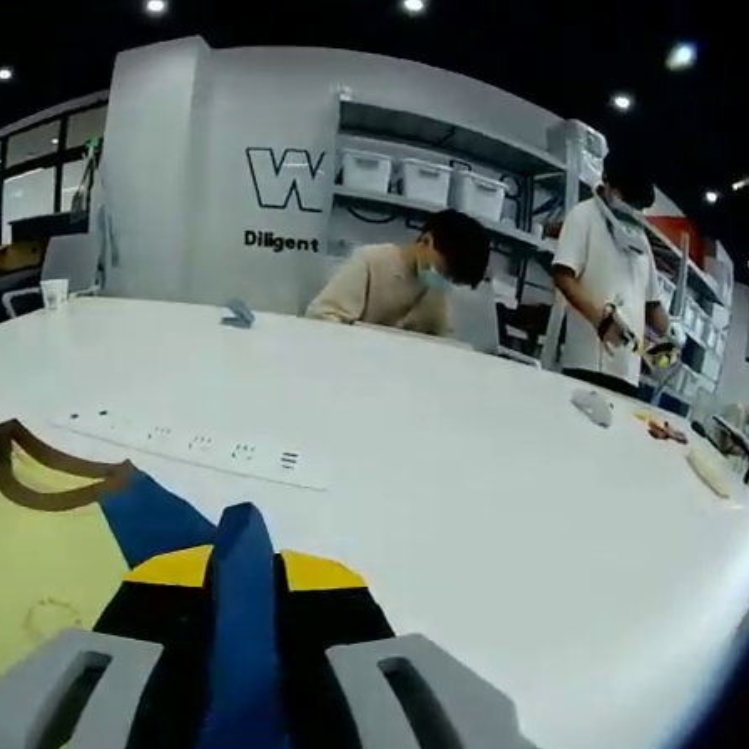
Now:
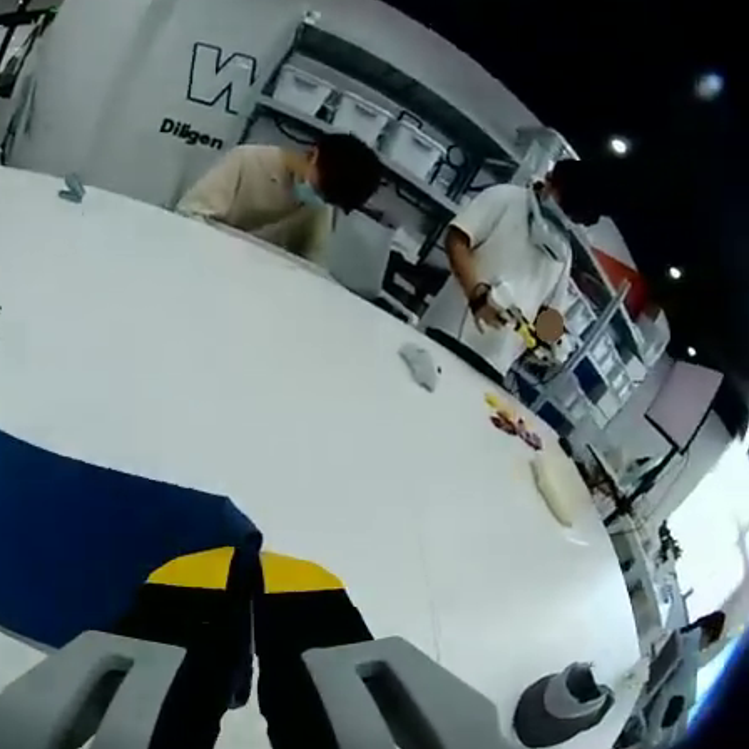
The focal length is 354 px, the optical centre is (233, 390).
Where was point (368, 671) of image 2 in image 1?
on the gripper
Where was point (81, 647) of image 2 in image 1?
on the gripper
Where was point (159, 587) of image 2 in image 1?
on the gripper
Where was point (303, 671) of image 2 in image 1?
on the gripper
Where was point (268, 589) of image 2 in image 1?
on the gripper
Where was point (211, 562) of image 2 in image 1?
on the gripper
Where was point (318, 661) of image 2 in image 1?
on the gripper
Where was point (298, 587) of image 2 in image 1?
on the gripper
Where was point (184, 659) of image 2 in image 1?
on the gripper
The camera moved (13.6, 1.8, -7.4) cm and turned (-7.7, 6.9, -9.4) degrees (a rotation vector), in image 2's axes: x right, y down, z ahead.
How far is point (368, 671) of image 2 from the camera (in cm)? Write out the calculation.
Match in image 1: it moves with the camera, so can't triangulate
Depth by eye ≈ 5.0 cm
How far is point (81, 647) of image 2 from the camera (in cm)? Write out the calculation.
Match in image 1: it moves with the camera, so can't triangulate
Depth by eye ≈ 5.3 cm
